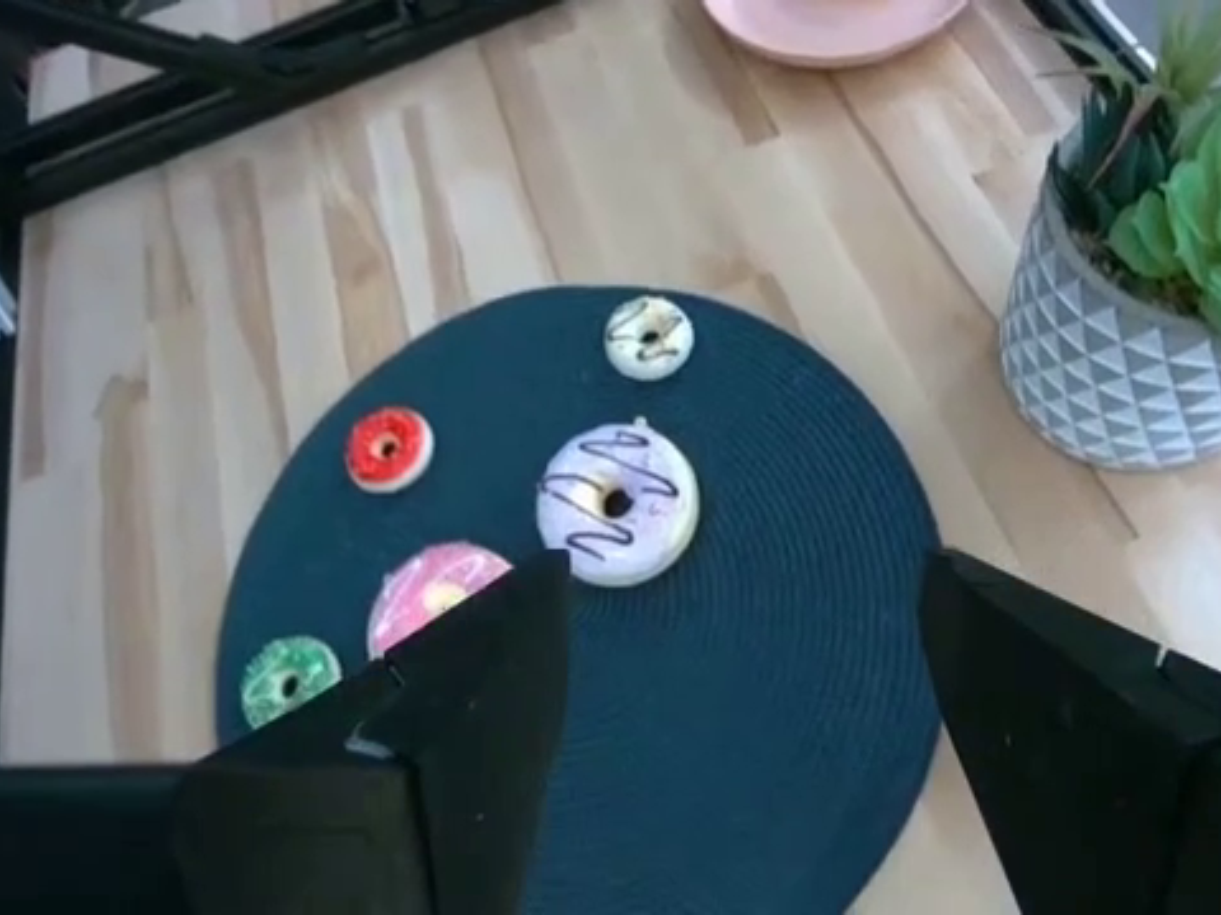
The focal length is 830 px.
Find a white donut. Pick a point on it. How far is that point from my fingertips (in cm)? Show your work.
Where the fingertips would meet: at (764, 594), depth ≈ 10.9 cm
White donut: at (647, 329), depth ≈ 46.4 cm
Forward = object depth − fingertip depth = 46.4 − 10.9 = 35.5 cm
Right of the fingertips ≈ -3.1 cm
Down from the fingertips ≈ -8.8 cm
Straight-line distance = √(forward² + right² + down²) = √(35.5² + (-3.1)² + (-8.8)²) = 36.7 cm
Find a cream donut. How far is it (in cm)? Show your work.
Location: (619, 494)
Edges: (562, 449), (674, 560)
Span in the image = √((674 − 562)² + (560 − 449)²) = 158 px
Actual span ≈ 8.2 cm
Distance = focal length × actual span ÷ span in the image = 830 × 8.2 ÷ 158 = 43.1 cm
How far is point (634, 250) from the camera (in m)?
0.510
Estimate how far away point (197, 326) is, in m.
0.547
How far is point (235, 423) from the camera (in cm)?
50.8
